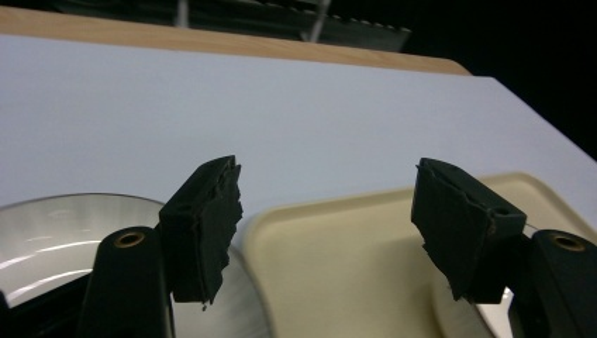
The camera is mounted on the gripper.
How far is point (197,251) from where the picture was taken?

~0.069 meters.

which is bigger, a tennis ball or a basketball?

a basketball

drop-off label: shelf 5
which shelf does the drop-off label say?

shelf 5

Check whether the shiny round white plate near (49,233) lies at a greater depth than point (80,69).

No.

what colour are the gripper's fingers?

the gripper's fingers are black.

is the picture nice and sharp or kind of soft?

kind of soft and a bit grainy

Distance of point (382,152) from the lens?

~0.335 meters.

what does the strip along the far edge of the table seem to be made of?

it looks like it's made of wood.

